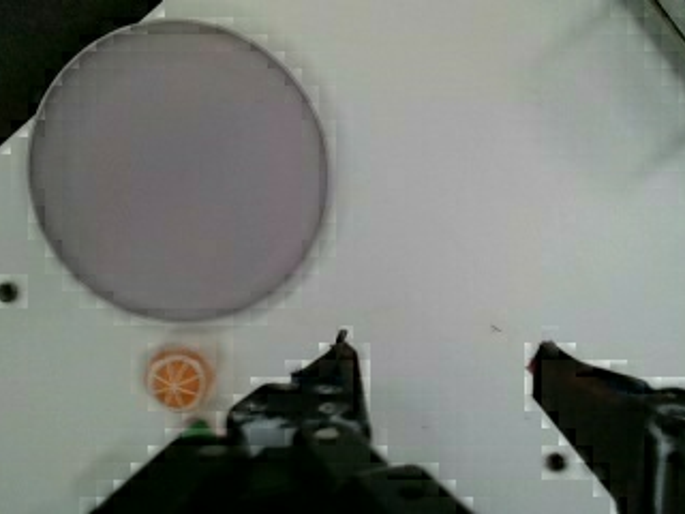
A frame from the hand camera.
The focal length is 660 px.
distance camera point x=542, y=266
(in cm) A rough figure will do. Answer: Roughly 57 cm.
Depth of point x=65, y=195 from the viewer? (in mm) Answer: Looks like 529 mm.
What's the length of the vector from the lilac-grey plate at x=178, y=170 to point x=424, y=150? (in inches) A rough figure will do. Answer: About 8 in, straight-line.
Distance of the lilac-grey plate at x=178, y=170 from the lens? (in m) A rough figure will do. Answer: Around 0.54 m.
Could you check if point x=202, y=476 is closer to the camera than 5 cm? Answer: No
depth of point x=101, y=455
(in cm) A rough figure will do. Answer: Close to 53 cm.
